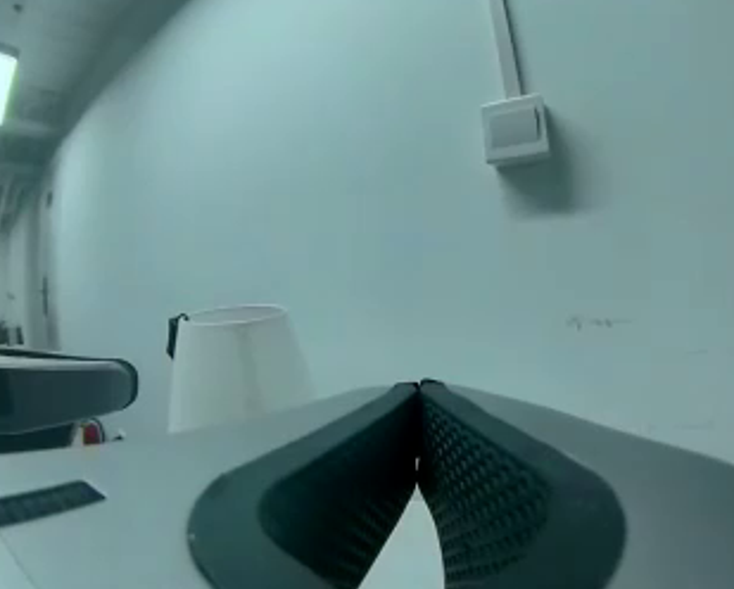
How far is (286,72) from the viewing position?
0.711 meters

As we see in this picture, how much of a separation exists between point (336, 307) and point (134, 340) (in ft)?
3.495

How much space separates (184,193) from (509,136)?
37.25 inches

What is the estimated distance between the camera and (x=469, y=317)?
0.529 metres

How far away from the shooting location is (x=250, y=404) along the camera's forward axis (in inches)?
17.06

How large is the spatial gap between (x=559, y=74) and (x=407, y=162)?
27.7 cm

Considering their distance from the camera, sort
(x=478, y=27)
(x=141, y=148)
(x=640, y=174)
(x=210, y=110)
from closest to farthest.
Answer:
(x=640, y=174) < (x=478, y=27) < (x=210, y=110) < (x=141, y=148)

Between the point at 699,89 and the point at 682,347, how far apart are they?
341mm

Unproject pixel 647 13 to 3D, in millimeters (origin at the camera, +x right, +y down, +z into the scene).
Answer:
(383, -369, 298)

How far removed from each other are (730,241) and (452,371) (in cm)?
42.9

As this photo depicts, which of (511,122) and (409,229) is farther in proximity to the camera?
(409,229)

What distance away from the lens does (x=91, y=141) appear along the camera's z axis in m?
1.659

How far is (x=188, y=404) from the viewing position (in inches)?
17.40

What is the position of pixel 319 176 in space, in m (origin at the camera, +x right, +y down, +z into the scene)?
(-0.097, -0.223, 0.674)

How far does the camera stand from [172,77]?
1.061m

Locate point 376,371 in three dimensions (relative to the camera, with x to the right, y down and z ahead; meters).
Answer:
(0.015, 0.134, 0.642)

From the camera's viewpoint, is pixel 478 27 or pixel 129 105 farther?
pixel 129 105

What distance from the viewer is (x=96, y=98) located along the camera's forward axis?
163.8 cm

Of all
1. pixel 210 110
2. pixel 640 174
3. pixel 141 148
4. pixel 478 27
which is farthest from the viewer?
pixel 141 148

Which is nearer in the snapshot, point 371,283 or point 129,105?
point 371,283

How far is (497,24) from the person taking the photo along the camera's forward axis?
1.396 feet

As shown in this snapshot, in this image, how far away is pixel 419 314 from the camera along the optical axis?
1.899 ft

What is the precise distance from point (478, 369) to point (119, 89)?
1915mm
